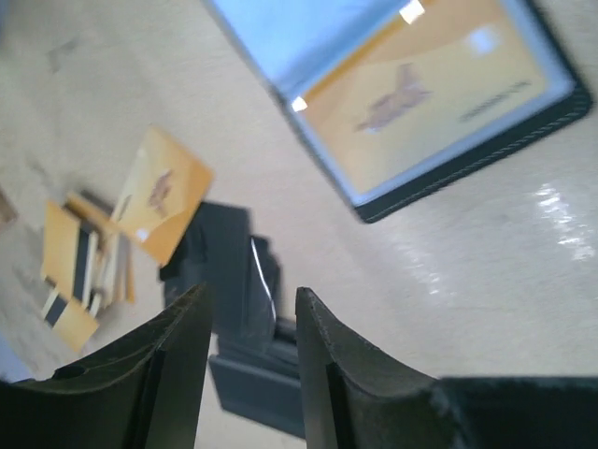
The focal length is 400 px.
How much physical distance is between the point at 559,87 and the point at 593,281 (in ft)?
0.278

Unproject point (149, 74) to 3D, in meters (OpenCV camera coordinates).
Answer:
(-0.087, -0.088, 0.230)

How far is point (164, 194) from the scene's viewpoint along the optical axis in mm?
259

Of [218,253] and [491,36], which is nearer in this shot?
[491,36]

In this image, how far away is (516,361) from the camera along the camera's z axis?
0.678 ft

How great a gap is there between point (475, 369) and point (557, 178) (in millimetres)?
111

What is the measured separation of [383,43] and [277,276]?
0.144 m

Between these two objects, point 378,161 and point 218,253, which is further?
point 218,253

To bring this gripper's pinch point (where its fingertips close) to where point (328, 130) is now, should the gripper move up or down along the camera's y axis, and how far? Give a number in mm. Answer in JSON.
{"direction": "up", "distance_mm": 69}

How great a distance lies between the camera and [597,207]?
0.536 feet

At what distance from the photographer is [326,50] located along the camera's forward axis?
171mm

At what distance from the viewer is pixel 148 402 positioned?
6.8 cm

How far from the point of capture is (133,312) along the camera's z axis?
0.349m

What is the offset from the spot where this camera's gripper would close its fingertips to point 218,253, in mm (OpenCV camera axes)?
(-35, -7, 109)

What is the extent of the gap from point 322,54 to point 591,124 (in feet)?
0.347

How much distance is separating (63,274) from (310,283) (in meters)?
0.220

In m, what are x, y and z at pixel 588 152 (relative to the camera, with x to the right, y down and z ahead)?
(0.109, -0.027, 0.157)

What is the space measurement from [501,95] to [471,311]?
0.106 meters

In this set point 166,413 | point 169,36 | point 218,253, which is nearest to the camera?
point 166,413

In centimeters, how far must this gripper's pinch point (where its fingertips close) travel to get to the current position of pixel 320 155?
8.0

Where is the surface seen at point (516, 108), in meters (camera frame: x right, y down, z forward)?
(0.080, -0.043, 0.153)

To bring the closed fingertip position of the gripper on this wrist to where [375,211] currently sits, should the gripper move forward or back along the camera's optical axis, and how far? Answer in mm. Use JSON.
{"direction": "forward", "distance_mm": 48}

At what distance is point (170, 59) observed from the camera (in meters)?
0.219

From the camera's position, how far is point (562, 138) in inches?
6.26

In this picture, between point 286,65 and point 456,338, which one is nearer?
point 286,65

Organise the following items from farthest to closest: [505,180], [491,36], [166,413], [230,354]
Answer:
[230,354]
[505,180]
[491,36]
[166,413]

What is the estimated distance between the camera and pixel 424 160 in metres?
0.175
